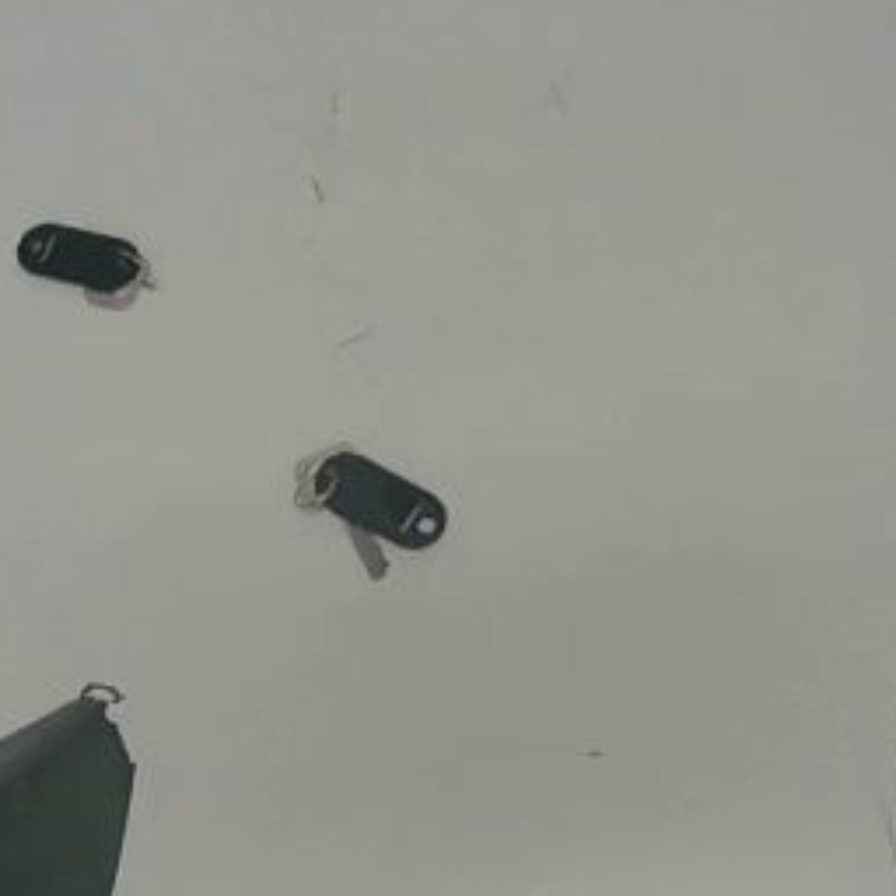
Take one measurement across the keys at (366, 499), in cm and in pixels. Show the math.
Actual size ≈ 5.0 cm
Opposite edges: (318, 453), (422, 552)
Size in the image = sqrt((422 - 318)^2 + (552 - 453)^2) = 144 px
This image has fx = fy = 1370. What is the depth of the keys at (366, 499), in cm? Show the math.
Depth = focal length * actual size / size in the image = 1370 * 5.0 / 144 = 47.6 cm
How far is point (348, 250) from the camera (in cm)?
50.7
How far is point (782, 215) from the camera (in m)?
0.51
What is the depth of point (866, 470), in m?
0.47
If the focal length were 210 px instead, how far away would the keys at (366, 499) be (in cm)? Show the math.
Depth = focal length * actual size / size in the image = 210 * 5.0 / 144 = 7.3 cm
